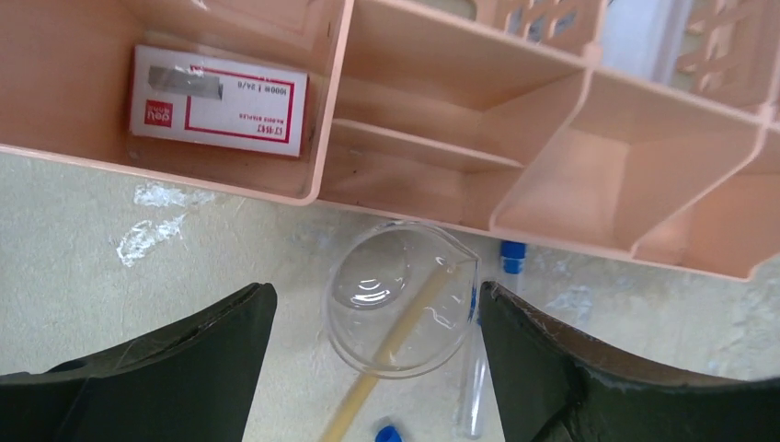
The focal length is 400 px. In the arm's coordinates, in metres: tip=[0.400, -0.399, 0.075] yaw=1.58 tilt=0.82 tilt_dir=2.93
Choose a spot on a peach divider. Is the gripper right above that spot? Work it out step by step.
Peach divider: at (552, 184)
Spot straight below the gripper: (354, 269)
Offset right in the image: about 0.095 m
Offset up in the image: about 0.044 m
Image right, in the arm's axes = (cos(yaw), sin(yaw)) = (cos(1.58), sin(1.58)) = (-0.009, 1.000)
Image up, in the arm's axes = (-sin(yaw), cos(yaw)) = (-1.000, -0.009)
Move = offset right * image right + offset up * image up = 0.095 * (-0.009, 1.000) + 0.044 * (-1.000, -0.009) = (-0.045, 0.095) m
Target = tip + move = (0.400, -0.399) + (-0.045, 0.095) = (0.355, -0.304) m
Distance to move = sqrt((-0.045)^2 + 0.095^2) = 0.105 m
Lined up (within 0.02 m)? 0.105 >= 0.02, so no
